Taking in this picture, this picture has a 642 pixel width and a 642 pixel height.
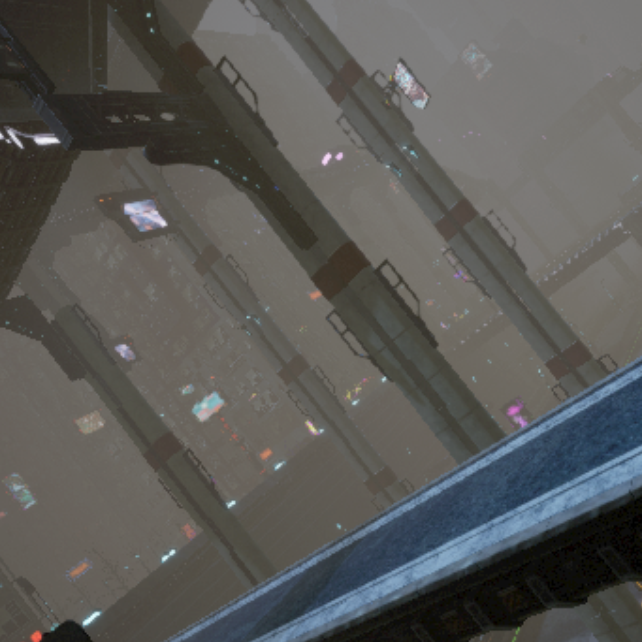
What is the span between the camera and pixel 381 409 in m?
62.0

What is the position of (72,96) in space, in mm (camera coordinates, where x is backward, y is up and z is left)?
(-18031, 6168, 6593)

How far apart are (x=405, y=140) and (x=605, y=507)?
2583 centimetres

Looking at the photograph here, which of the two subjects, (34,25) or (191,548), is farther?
(191,548)

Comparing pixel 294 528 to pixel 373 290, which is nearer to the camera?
pixel 373 290

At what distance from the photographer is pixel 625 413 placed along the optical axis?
8538mm

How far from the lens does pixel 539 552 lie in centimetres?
816

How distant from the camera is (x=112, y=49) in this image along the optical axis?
4159cm

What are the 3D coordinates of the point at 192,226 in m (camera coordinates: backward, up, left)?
(-40.54, 6.02, 7.73)

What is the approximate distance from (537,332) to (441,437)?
35.2 ft

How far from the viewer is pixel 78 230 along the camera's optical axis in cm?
5588

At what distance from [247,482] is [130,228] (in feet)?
157

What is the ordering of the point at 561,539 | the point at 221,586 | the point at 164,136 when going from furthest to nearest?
the point at 221,586 > the point at 164,136 > the point at 561,539

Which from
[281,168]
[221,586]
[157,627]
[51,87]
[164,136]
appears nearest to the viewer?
[51,87]

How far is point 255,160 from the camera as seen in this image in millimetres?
21651

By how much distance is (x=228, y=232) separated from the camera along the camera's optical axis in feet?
253

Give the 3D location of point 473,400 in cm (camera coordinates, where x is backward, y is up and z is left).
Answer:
(-2012, -273, -533)

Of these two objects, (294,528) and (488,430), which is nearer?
(488,430)

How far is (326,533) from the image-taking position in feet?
161

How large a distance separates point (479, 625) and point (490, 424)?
33.6 ft

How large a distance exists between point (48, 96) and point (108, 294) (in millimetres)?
66260

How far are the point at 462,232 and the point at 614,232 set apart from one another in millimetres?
35041

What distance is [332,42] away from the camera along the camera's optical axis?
30.4 metres
